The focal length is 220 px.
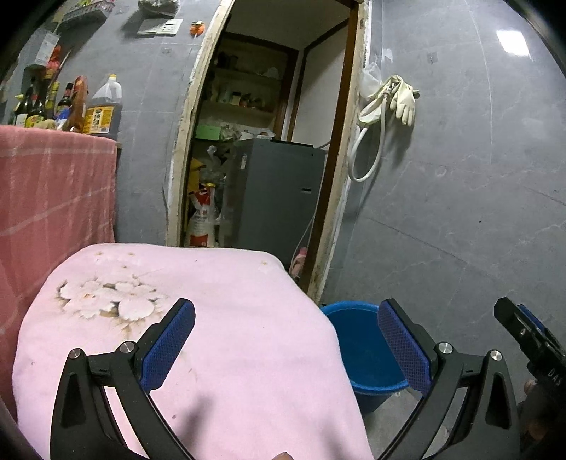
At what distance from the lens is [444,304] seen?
0.589 m

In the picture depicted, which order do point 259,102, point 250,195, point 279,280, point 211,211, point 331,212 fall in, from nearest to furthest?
point 279,280
point 331,212
point 250,195
point 211,211
point 259,102

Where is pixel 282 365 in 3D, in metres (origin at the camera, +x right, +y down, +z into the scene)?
(-0.002, 0.136, 0.205)

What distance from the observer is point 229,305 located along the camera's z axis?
0.941 feet

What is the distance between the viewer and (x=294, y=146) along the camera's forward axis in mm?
1207

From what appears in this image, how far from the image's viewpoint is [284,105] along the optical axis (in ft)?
6.031

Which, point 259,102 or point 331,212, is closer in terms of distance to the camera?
point 331,212

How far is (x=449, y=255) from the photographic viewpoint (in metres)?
0.596

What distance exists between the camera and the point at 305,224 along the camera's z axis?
1422 mm

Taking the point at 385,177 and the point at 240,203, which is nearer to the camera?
the point at 385,177

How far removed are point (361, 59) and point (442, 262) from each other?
102.9 cm

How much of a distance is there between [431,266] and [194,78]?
1111 mm

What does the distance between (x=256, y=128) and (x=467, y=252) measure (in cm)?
200.1

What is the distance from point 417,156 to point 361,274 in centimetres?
60.6

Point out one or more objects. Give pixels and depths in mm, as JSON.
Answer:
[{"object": "doorway", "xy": [262, 149], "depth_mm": 1126}, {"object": "pink flowered cloth", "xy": [219, 318], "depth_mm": 250}]

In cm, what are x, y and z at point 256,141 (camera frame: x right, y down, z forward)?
(-15.0, -53.0, 109.6)

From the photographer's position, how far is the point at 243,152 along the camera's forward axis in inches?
48.08

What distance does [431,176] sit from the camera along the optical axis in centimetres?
66.3
